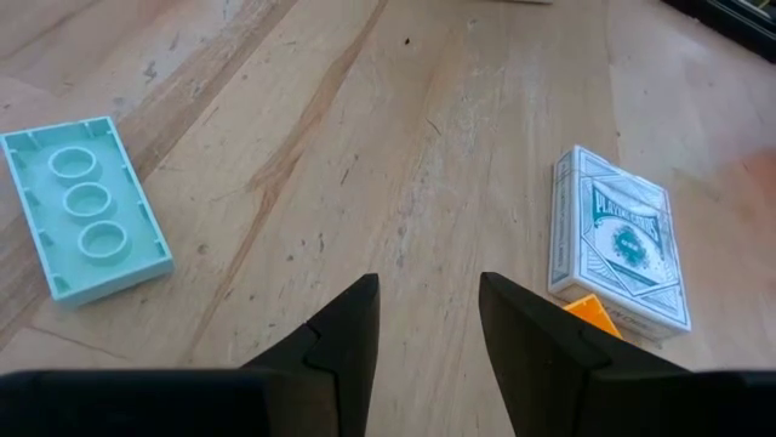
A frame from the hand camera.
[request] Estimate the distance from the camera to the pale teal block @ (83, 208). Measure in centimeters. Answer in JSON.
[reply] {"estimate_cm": 12.8}
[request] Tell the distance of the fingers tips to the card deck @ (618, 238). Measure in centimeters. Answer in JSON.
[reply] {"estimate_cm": 13.6}
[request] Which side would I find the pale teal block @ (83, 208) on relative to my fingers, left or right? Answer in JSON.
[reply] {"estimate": "left"}
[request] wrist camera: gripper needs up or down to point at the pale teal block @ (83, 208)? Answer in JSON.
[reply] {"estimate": "up"}
